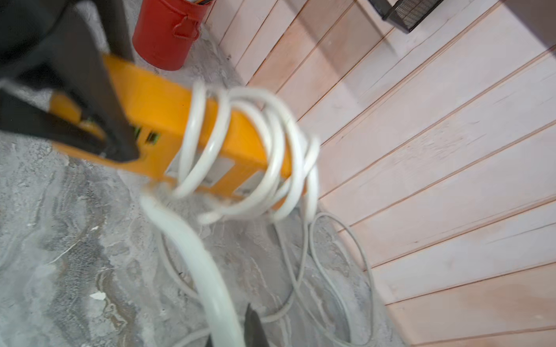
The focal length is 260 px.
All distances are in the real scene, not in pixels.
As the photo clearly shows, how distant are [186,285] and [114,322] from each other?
74mm

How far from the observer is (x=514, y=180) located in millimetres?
393

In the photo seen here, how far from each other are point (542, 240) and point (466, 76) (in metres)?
0.217

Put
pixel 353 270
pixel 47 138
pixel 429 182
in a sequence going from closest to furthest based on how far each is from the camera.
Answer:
pixel 47 138, pixel 429 182, pixel 353 270

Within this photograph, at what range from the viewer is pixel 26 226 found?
0.210m

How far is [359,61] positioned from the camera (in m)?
0.458

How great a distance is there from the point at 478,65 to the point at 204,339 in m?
0.457

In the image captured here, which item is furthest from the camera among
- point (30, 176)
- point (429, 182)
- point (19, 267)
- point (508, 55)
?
point (429, 182)

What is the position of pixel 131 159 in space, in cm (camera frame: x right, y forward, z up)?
(-7.8, 12.9, 0.7)

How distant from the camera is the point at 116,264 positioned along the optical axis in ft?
0.799

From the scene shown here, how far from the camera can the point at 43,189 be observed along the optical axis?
0.232 metres

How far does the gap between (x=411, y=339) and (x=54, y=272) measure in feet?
1.819

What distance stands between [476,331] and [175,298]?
45.5cm

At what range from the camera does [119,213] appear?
0.268 meters

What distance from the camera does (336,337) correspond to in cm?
37.6

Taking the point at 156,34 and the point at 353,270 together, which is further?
the point at 353,270

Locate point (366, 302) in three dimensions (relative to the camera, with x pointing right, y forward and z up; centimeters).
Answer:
(13.9, 45.3, -19.6)

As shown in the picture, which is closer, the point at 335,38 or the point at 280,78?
the point at 335,38

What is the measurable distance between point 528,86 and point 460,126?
0.238 feet

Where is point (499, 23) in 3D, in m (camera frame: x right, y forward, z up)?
(0.262, 0.367, 0.169)

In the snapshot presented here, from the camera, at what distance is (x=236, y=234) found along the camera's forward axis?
354 millimetres

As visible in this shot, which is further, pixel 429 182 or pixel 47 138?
pixel 429 182

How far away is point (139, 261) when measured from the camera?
25.9cm
